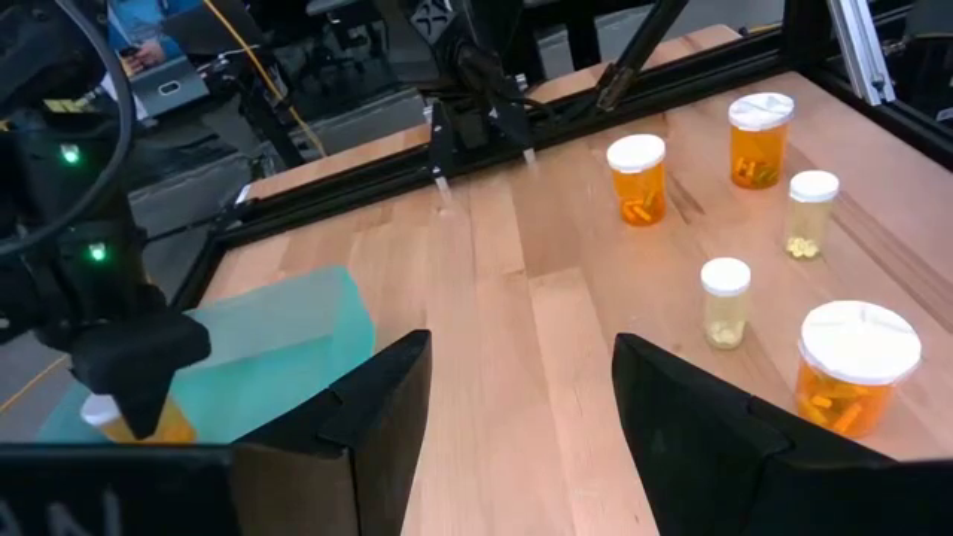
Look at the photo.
Q: How is the small medicine bottle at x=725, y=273 positioned relative to the camera? Give its x, y, z in centimeters, where the axes are x right, y down, z forward.
A: [14.4, 0.0, 28.3]
